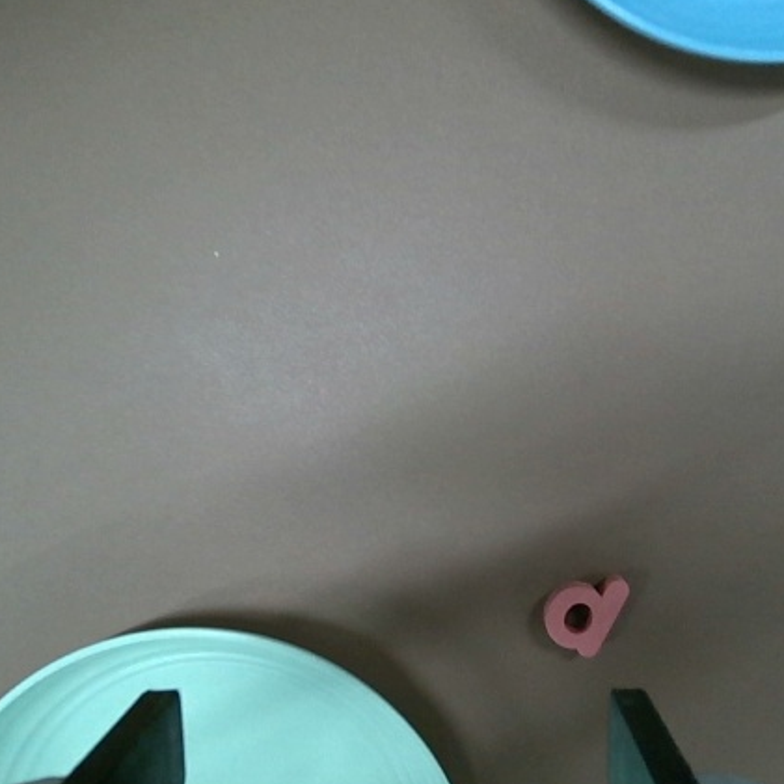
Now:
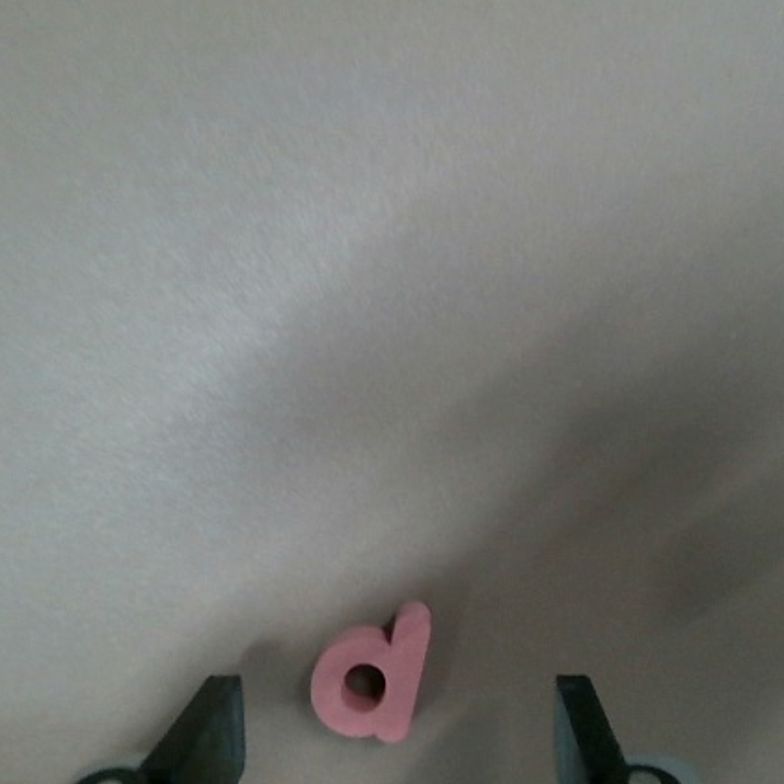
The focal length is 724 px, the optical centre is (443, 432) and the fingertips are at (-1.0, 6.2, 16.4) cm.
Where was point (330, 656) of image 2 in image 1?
[563, 594]
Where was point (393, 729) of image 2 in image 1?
[589, 648]
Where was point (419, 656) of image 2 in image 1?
[617, 608]
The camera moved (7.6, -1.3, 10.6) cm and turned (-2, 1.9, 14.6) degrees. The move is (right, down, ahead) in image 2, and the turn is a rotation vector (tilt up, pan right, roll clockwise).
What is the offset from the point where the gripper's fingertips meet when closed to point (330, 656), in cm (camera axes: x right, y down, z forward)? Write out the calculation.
In image 1: (563, 594)
Lens distortion: small
Corrected for the turn = (563, 594) rotated by (2, -1.9, -14.6) degrees = (571, 535)
Disparity in x = 571 - 330 = 241 px
Pixels from centre = 571 - 443 = 128 px
Depth = (focal length × move right - pixels from centre × move ahead) / disparity = (724 × 7.6 - 128 × 10.6) / 241 = (5502.4 - 1356.8) / 241 = 4145.6 / 241 = 17.2 cm
Right of the camera = (x - centre x) × depth / focal length = (330 - 443) × 17.2 / 724 = -2.7 cm
Down from the camera = (y - centre y) × depth / focal length = (656 - 432) × 17.2 / 724 = 5.3 cm
From the fingertips = (right, down, depth) - fingertips = (-2.7, 5.3, 17.2) - (-1.0, 6.2, 16.4) = (-1.7, -0.9, 0.8) cm
Between the fingers? maybe
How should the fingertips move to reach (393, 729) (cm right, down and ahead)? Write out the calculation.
In image 1: (589, 648)
Lens distortion: small
Corrected for the turn = (589, 648) rotated by (2, -1.9, -14.6) degrees = (609, 580)
Disparity in x = 609 - 393 = 216 px
Pixels from centre = 609 - 443 = 166 px
Depth = (focal length × move right - pixels from centre × move ahead) / disparity = (724 × 7.6 - 166 × 10.6) / 216 = (5502.4 - 1759.6) / 216 = 3742.8 / 216 = 17.3 cm
Right of the camera = (x - centre x) × depth / focal length = (393 - 443) × 17.3 / 724 = -1.2 cm
Down from the camera = (y - centre y) × depth / focal length = (729 - 432) × 17.3 / 724 = 7.1 cm
From the fingertips = (right, down, depth) - fingertips = (-1.2, 7.1, 17.3) - (-1.0, 6.2, 16.4) = (-0.2, 0.9, 0.9) cm
Between the fingers? maybe
